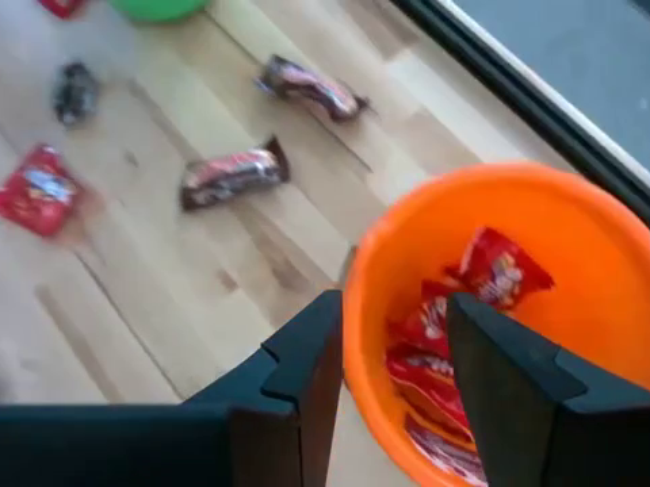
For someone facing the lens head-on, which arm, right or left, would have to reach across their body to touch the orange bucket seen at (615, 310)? right
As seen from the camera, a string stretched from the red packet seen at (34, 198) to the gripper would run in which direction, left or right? right
